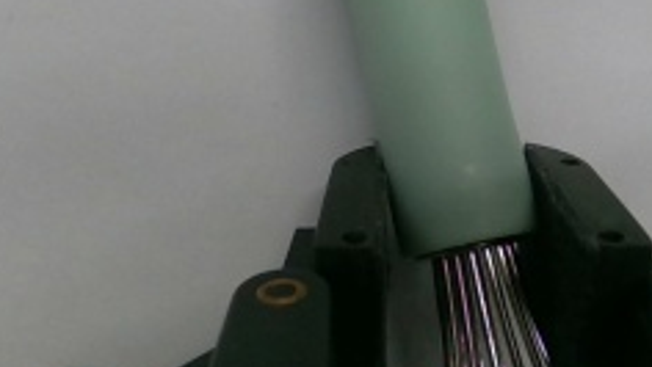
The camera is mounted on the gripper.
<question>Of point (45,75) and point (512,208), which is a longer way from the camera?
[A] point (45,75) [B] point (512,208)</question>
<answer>A</answer>
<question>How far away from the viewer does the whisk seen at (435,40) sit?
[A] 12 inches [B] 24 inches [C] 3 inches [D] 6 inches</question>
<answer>C</answer>
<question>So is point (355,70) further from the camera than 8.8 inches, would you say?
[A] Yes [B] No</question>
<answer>B</answer>
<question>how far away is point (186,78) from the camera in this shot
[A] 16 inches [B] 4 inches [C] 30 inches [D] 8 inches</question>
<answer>B</answer>
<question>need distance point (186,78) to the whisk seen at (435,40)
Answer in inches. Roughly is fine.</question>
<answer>2 inches.</answer>
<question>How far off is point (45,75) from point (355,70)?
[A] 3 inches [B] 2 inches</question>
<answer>B</answer>
